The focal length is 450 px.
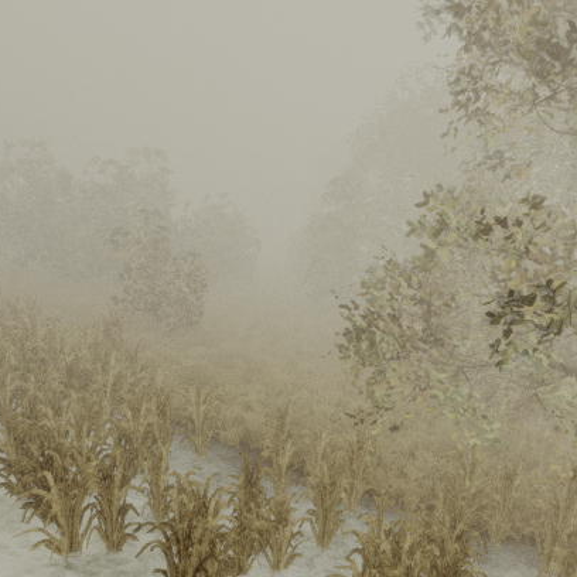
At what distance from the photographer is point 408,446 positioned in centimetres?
993

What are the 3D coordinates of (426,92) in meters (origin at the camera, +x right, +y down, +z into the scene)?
(6.44, -8.98, 20.46)

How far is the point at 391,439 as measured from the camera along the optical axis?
10361 millimetres

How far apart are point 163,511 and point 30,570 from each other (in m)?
1.85

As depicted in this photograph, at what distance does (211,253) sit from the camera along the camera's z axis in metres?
27.8

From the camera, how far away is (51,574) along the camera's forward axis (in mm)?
6920

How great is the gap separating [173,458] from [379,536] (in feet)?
17.5

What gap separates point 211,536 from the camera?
19.0ft

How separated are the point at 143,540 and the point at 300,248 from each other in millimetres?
25518

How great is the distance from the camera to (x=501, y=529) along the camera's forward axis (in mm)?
7078

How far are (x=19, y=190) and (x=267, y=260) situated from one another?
79.2 feet

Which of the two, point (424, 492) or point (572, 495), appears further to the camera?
point (424, 492)

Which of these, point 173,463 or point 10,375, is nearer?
point 173,463

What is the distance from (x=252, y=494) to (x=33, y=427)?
3.41m

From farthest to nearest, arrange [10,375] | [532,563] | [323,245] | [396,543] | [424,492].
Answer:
[323,245], [10,375], [424,492], [532,563], [396,543]

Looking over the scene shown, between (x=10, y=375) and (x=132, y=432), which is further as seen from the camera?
(x=10, y=375)

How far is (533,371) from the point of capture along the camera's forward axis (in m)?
7.96

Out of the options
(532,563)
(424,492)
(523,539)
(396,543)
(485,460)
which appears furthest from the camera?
(485,460)

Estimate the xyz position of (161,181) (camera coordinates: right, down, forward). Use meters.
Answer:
(-6.52, -5.64, 25.68)

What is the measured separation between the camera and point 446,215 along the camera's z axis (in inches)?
181

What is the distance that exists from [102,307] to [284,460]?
1449 cm

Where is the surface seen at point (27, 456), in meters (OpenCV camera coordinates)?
(-4.20, 2.78, 8.02)

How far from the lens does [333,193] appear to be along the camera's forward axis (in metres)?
22.1
